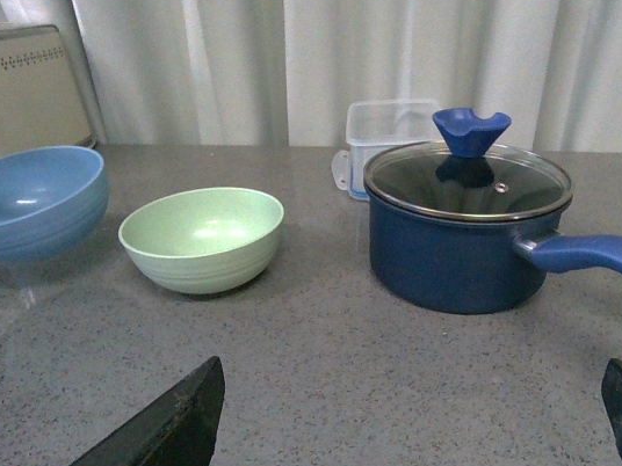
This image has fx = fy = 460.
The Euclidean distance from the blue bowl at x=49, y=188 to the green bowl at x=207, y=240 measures 17.0 centimetres.
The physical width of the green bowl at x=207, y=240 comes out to 12.2 centimetres.
